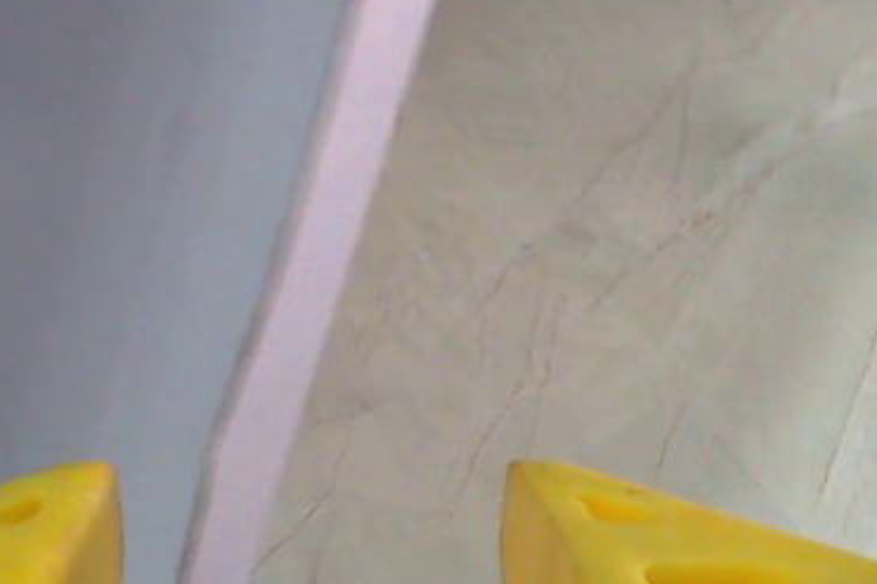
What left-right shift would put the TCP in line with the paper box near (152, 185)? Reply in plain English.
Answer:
1 inch to the left, more or less.
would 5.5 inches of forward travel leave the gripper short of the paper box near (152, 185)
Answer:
Nope
